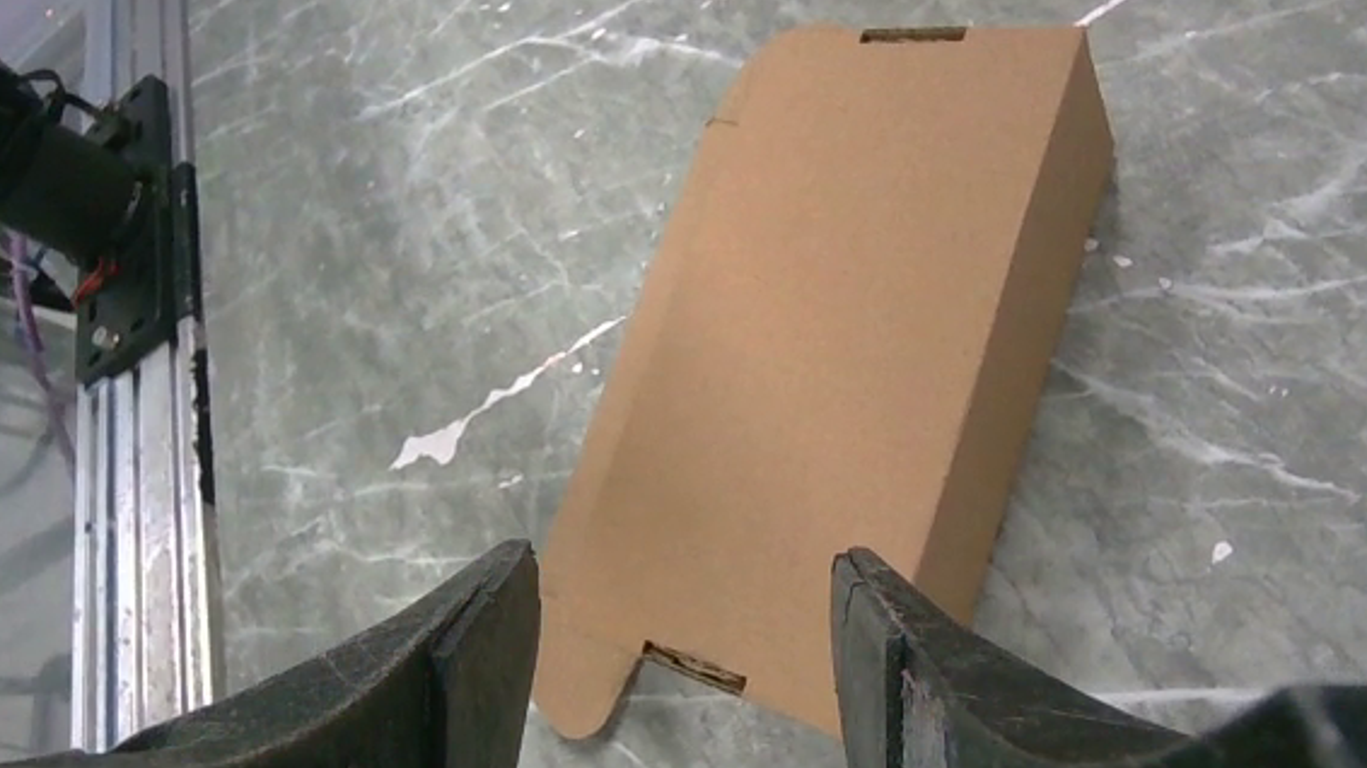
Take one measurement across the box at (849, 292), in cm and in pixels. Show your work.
True span ≈ 17.9 cm
Edges: (726, 688), (931, 29)
Apparent span = √((931 − 726)² + (688 − 29)²) = 690 px
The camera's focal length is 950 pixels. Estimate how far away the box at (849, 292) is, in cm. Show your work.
Distance from the camera = focal length × true span / apparent span = 950 × 17.9 / 690 = 24.6 cm
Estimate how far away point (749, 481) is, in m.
0.236
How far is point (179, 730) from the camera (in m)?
0.077
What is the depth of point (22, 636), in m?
0.465
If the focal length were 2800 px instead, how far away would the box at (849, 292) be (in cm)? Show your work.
Distance from the camera = focal length × true span / apparent span = 2800 × 17.9 / 690 = 72.6 cm
